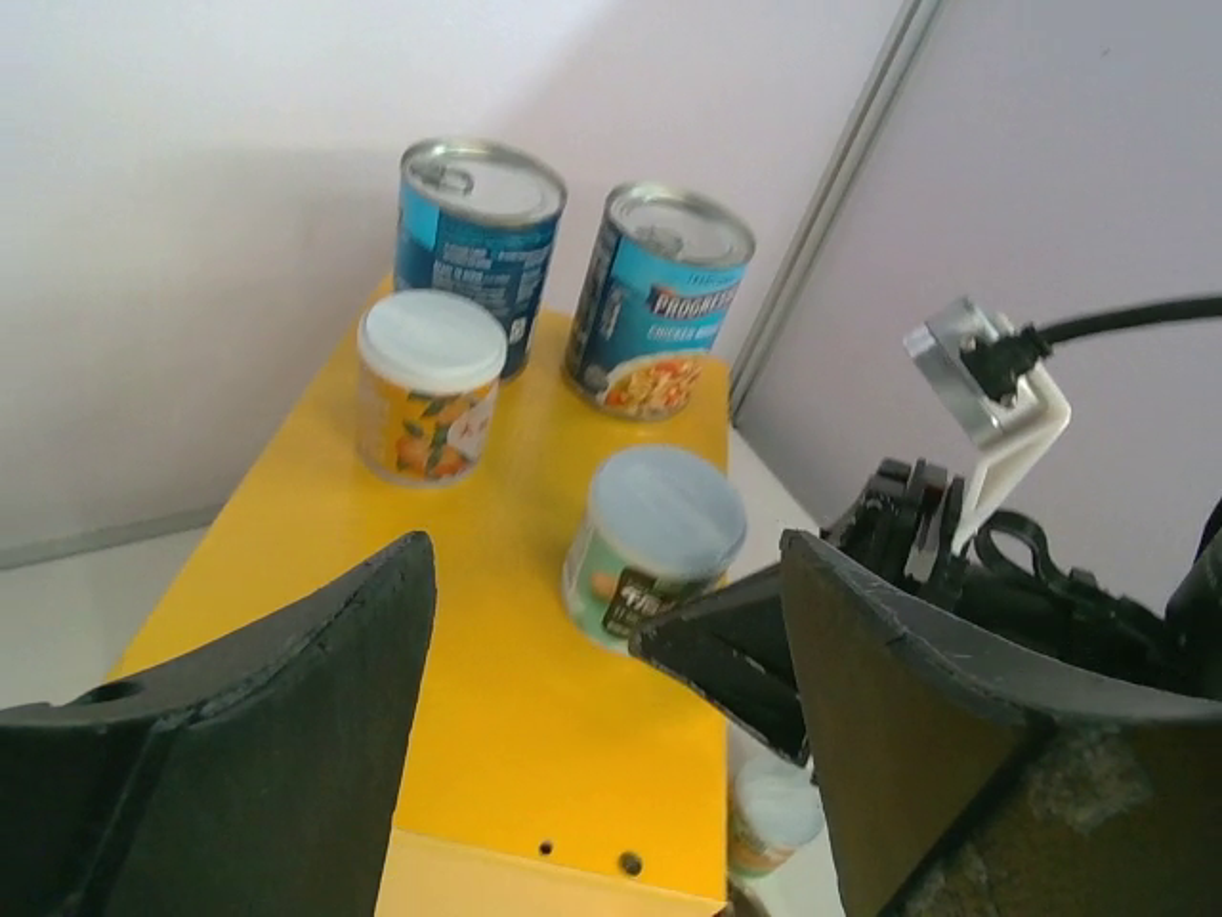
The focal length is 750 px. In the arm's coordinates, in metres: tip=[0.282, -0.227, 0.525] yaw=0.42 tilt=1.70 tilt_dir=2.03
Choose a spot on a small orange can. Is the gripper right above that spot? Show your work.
Small orange can: at (430, 348)
Going straight down, the gripper lands at: (483, 859)
Error right in the image ≈ -0.060 m
Error up in the image ≈ 0.180 m
Image right, in the arm's axes = (cos(yaw), sin(yaw)) = (cos(0.42), sin(0.42)) = (0.913, 0.408)
Image up, in the arm's axes = (-sin(yaw), cos(yaw)) = (-0.408, 0.913)
Move = error right * image right + error up * image up = -0.060 * (0.913, 0.408) + 0.180 * (-0.408, 0.913) = (-0.128, 0.140) m
Goal = tip + move = (0.282, -0.227) + (-0.128, 0.140) = (0.154, -0.087) m
Distance to move = sqrt((-0.128)^2 + 0.140^2) = 0.190 m
Lined up (within 0.02 m)? 0.190 >= 0.02, so no
